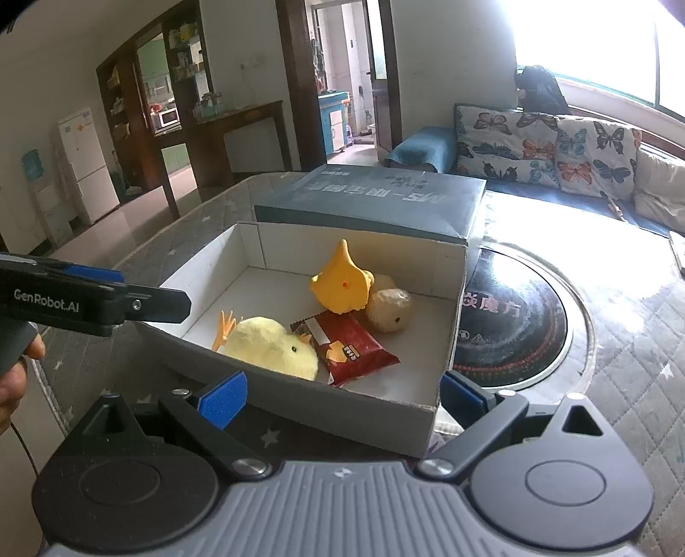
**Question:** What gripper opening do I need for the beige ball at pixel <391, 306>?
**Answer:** About 4.3 centimetres.

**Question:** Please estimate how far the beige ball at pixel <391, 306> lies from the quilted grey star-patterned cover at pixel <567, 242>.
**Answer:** About 34.0 centimetres.

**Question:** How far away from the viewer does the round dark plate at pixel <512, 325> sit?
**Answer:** About 29.1 centimetres.

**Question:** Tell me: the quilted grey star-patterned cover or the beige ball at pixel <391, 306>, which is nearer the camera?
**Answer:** The beige ball.

